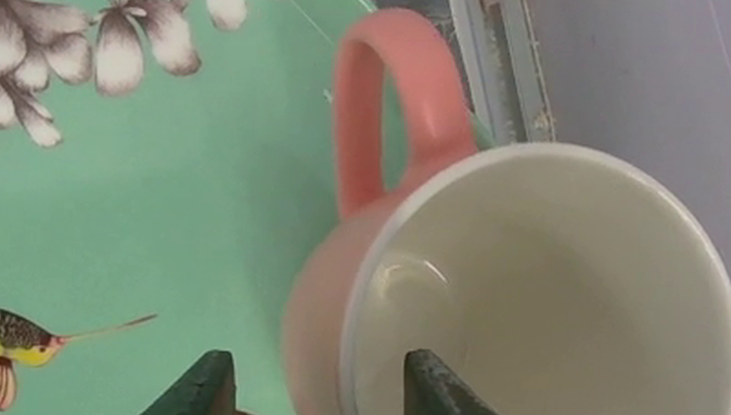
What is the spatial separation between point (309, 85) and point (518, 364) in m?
0.10

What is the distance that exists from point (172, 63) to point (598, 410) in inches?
5.87

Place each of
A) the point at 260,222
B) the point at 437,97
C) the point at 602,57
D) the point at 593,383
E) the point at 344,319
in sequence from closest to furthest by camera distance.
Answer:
the point at 344,319, the point at 437,97, the point at 593,383, the point at 260,222, the point at 602,57

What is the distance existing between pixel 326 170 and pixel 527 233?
0.07 meters

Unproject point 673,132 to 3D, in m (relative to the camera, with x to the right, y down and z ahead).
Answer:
(0.095, -0.023, 0.251)

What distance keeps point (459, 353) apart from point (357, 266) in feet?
0.33

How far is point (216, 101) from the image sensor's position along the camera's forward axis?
0.763 ft

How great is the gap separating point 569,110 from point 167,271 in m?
0.16

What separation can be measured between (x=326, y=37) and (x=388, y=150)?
0.129 ft

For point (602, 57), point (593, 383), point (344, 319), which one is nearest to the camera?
point (344, 319)

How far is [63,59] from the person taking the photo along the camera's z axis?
0.22 m

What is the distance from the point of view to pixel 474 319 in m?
0.22

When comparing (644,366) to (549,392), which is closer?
(644,366)

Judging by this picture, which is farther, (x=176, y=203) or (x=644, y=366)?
(x=176, y=203)

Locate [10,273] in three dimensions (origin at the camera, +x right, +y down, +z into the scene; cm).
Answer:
(-9.8, 1.8, 21.1)

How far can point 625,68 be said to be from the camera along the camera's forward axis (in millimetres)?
264

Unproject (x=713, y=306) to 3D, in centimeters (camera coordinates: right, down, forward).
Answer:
(6.8, 2.0, 15.7)

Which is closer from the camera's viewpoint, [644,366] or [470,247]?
[644,366]

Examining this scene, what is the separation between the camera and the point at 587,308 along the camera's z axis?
184 millimetres

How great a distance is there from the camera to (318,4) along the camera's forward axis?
0.24m

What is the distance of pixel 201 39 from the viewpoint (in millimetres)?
234

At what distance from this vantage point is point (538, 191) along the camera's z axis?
169 millimetres

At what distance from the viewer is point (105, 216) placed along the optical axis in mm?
220
